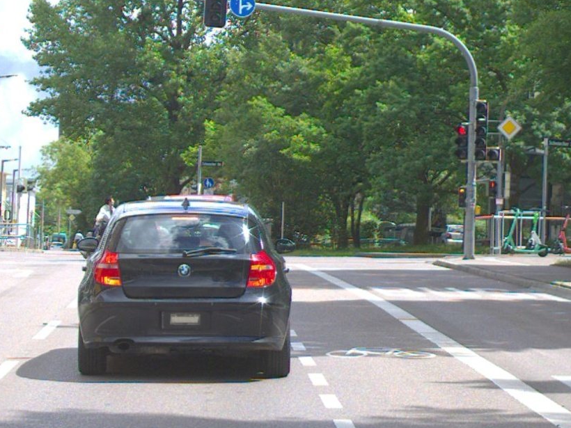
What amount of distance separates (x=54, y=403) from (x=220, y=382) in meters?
2.32

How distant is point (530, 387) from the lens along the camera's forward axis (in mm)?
18607

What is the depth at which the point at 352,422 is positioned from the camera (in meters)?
15.7

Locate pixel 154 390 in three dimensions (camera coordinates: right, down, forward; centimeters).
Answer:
(-99, 132, 1792)

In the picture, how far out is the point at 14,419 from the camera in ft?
51.1

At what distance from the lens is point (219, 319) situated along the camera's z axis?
18406 mm

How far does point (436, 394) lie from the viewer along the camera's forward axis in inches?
703

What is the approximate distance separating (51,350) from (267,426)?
684 centimetres

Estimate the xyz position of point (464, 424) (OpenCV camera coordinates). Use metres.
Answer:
(1.18, 1.38, 15.74)

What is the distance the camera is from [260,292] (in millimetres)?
18449

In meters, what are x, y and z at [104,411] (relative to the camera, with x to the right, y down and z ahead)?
(-1.24, 1.34, 16.26)

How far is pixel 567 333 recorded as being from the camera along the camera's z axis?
25.6 m

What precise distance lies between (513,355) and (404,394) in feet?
14.7

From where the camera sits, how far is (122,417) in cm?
1571

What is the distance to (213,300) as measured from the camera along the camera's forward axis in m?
18.3
